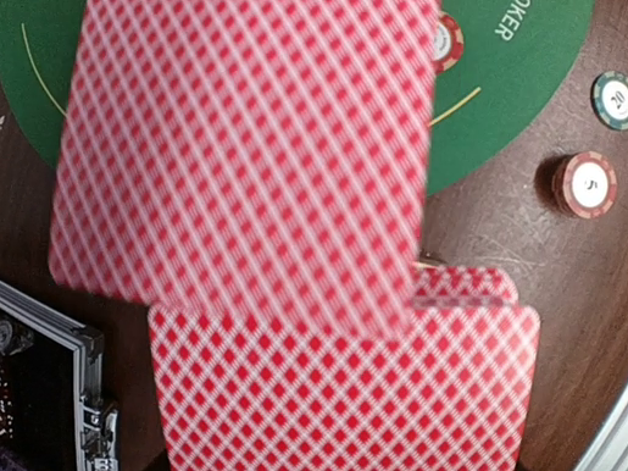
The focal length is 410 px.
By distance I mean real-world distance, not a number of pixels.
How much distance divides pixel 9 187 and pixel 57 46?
0.374 ft

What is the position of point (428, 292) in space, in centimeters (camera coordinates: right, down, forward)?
(1.9, 0.9, 6.6)

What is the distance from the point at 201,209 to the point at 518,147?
0.723ft

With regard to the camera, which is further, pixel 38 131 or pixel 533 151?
pixel 38 131

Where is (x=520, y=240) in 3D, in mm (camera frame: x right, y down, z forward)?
(126, 3, 229)

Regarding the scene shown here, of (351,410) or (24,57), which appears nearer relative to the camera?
(351,410)

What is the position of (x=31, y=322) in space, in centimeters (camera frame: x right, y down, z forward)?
(-19.2, 5.8, 22.9)

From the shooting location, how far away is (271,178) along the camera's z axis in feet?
0.185

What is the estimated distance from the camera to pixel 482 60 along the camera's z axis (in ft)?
0.706

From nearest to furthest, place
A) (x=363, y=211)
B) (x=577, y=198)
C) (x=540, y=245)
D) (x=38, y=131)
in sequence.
1. (x=363, y=211)
2. (x=577, y=198)
3. (x=540, y=245)
4. (x=38, y=131)

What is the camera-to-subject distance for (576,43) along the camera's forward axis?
206 millimetres

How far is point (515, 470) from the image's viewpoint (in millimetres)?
63

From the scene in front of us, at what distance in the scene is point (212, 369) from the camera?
0.061m

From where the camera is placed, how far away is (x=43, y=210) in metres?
0.260

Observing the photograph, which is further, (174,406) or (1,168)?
(1,168)

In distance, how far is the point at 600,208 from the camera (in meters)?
0.201

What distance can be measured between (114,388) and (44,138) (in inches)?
7.55

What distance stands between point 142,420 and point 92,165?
276mm

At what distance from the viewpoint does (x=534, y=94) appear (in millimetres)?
214

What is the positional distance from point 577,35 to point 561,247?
13.9 cm

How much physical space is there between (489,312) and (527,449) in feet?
0.892

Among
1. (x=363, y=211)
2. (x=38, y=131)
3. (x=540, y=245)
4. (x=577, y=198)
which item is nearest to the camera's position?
(x=363, y=211)

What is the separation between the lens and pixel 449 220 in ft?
0.761
